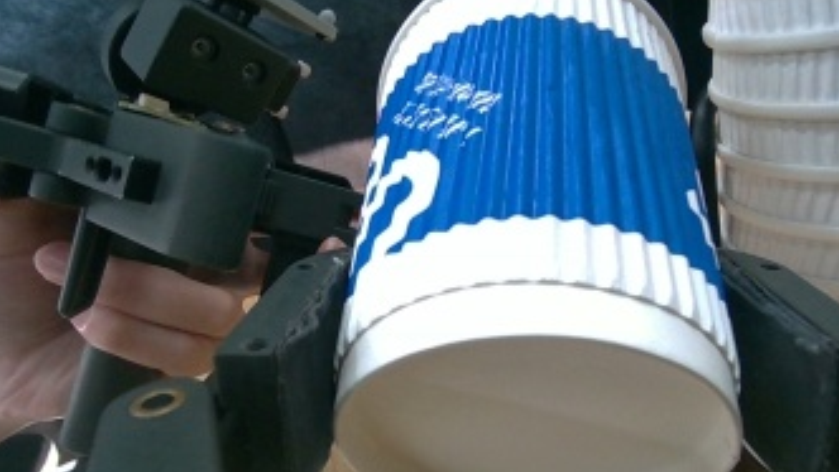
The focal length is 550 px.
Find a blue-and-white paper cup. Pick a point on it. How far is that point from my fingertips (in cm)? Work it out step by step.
Where the fingertips would meet: at (527, 296), depth ~ 11.2 cm
Blue-and-white paper cup: at (539, 405), depth ~ 7.2 cm
Forward = object depth - fingertip depth = 7.2 - 11.2 = -4.0 cm
Right of the fingertips ~ -0.2 cm
Down from the fingertips ~ 1.1 cm
Distance = sqrt(forward**2 + right**2 + down**2) = sqrt((-4.0)**2 + (-0.2)**2 + 1.1**2) = 4.2 cm
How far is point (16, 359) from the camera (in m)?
0.184
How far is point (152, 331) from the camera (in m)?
0.168
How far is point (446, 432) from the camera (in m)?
0.077
